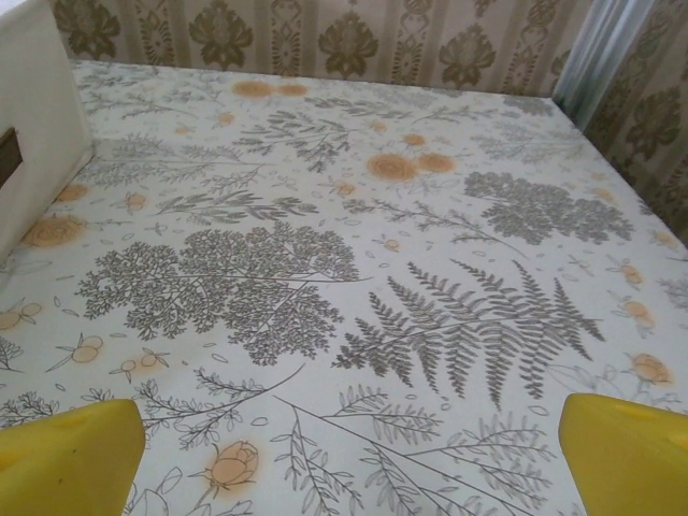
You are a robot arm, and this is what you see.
How much do the fingers need to go left or right to get in line with the box at (38,118)? Answer in mm. -> left 178 millimeters
how much further forward from the jaw tips to the box at (38,118)
Answer in mm. -> about 183 millimeters
